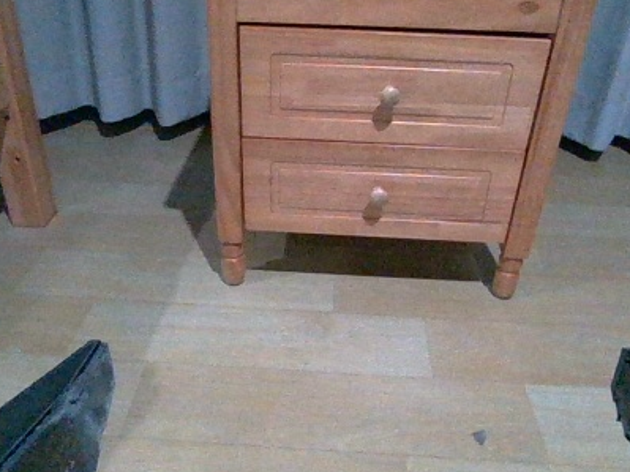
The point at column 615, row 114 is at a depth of 123.7 cm.
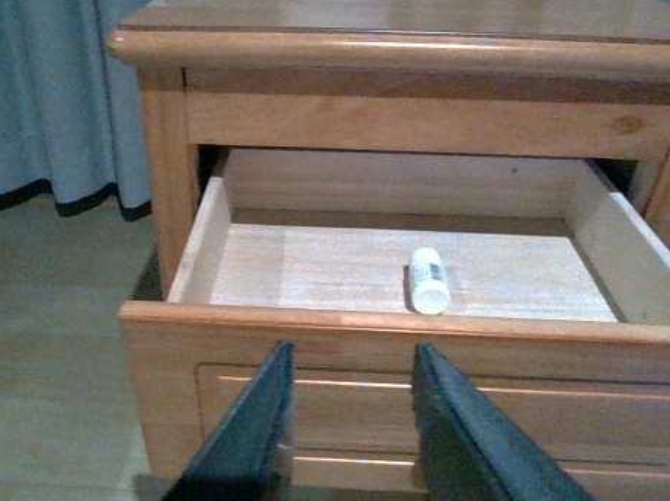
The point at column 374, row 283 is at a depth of 49.1 cm.
